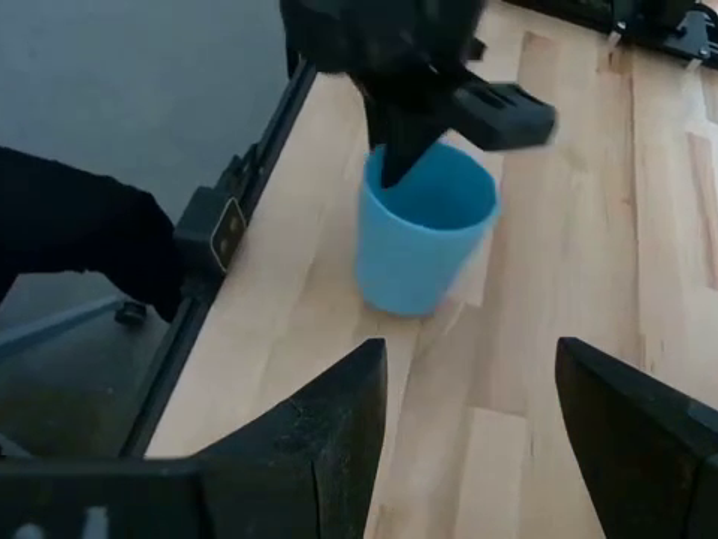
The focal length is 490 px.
> Relative to where the hand is now, is the blue mug at pixel <407, 271> left or right?
[A] right
[B] left
B
> How much reach is still needed along the approach axis to get level with the blue mug at pixel <407, 271>?
[A] 11.2 cm
[B] 18.9 cm
[C] 6.7 cm
[D] 4.0 cm
B
